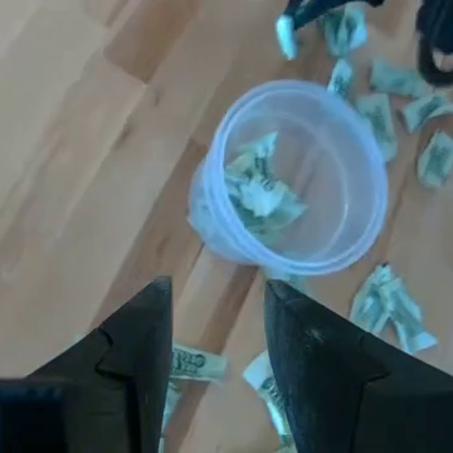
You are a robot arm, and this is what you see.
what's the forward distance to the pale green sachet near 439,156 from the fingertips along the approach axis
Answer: About 265 millimetres along the axis.
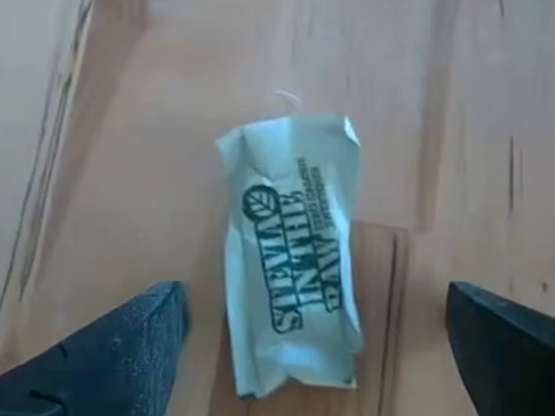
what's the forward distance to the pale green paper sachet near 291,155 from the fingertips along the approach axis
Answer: About 12 millimetres along the axis.
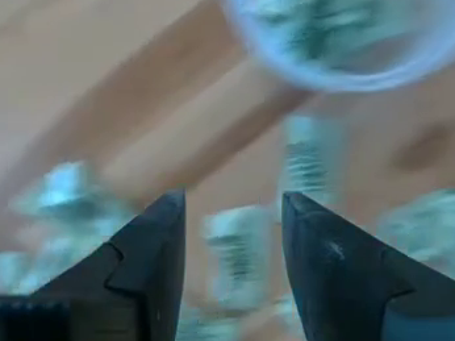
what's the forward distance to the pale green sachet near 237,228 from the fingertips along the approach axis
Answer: About 121 millimetres along the axis.
